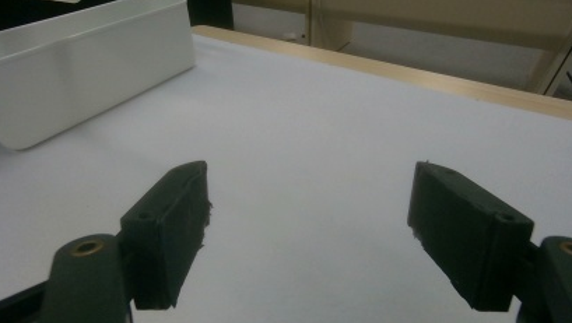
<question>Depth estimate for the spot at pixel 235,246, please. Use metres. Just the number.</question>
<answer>0.224</answer>
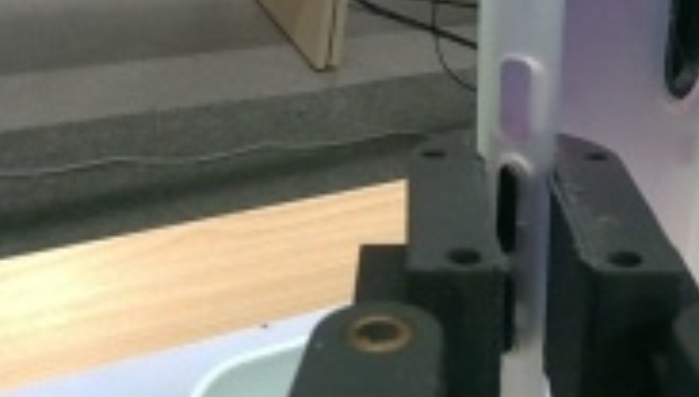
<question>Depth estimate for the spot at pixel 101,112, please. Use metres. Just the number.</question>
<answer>1.613</answer>
